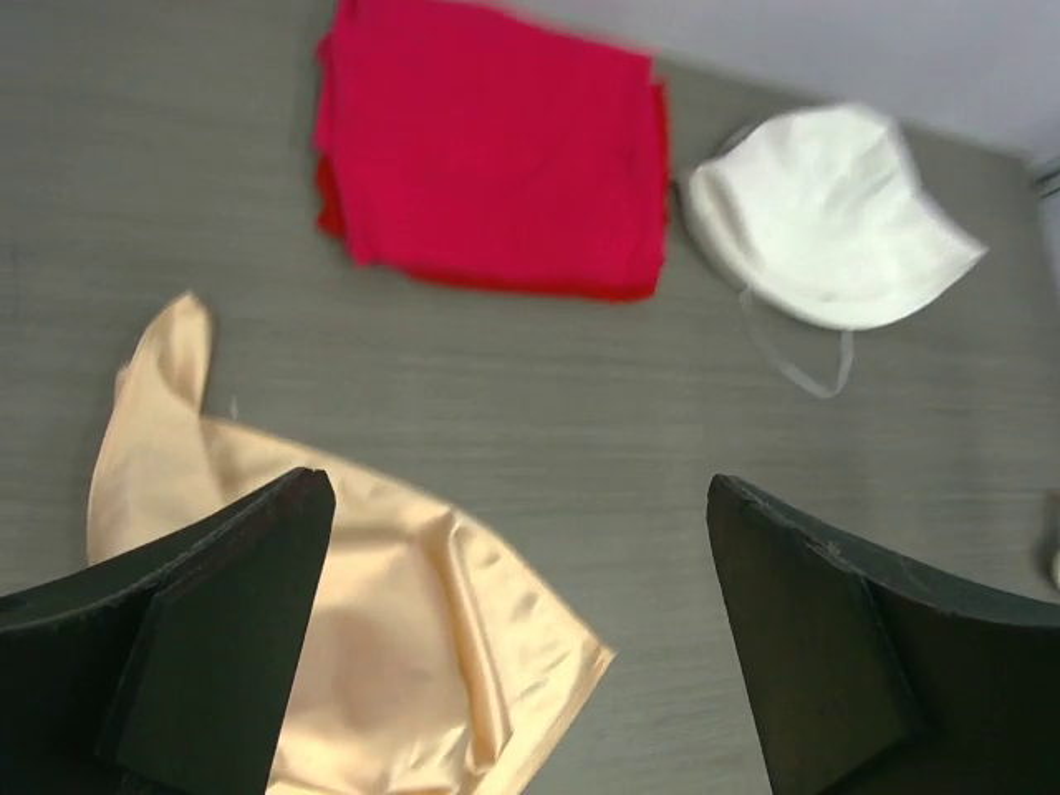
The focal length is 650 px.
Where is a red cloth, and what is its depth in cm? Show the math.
Position in the image: (491, 144)
Edge pixels: (316, 130), (666, 162)
Apparent size = √((666 − 316)² + (162 − 130)²) = 351 px
Physical size ≈ 25.5 cm
Distance from the camera = focal length × physical size ÷ apparent size = 650 × 25.5 ÷ 351 = 47.2 cm
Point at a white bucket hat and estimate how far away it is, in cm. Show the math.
Position in the image: (815, 216)
Edge pixels: (753, 130), (891, 322)
Apparent size = √((891 − 753)² + (322 − 130)²) = 236 px
Physical size ≈ 21.8 cm
Distance from the camera = focal length × physical size ÷ apparent size = 650 × 21.8 ÷ 236 = 60.0 cm
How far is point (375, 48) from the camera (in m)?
0.436
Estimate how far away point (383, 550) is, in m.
0.410
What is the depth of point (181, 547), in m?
0.095
